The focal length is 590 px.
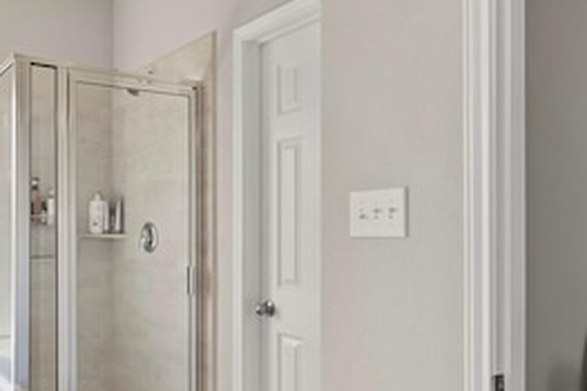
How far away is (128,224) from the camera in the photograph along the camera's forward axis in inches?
103

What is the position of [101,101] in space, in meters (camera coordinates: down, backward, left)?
(-0.41, -2.50, 0.85)

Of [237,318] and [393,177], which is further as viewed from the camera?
[237,318]

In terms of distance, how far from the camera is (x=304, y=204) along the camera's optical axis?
93.9 inches

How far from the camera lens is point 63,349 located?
91.4 inches

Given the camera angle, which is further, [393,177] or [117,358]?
[117,358]

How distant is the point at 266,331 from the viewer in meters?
2.52

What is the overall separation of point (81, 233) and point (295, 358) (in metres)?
1.04

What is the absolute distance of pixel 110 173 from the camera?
2541 millimetres

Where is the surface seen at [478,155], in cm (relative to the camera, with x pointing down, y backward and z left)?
(-8, -135, -36)

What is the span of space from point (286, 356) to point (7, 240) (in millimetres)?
1258

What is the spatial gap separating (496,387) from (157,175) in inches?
69.5

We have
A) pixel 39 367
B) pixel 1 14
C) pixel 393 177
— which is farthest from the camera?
pixel 1 14

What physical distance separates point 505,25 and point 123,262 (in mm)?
1816

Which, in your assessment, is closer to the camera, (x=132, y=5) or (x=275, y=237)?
(x=275, y=237)

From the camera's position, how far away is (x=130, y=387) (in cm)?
258

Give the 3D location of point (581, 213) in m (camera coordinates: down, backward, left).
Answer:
(0.07, -2.36, -0.95)

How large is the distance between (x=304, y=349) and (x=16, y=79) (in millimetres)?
1584

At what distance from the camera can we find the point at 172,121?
2.72m

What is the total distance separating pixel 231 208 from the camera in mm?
2567

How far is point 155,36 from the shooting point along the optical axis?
3080 millimetres

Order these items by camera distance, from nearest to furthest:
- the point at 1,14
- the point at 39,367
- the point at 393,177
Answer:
the point at 393,177
the point at 39,367
the point at 1,14

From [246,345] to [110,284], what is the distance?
658 mm
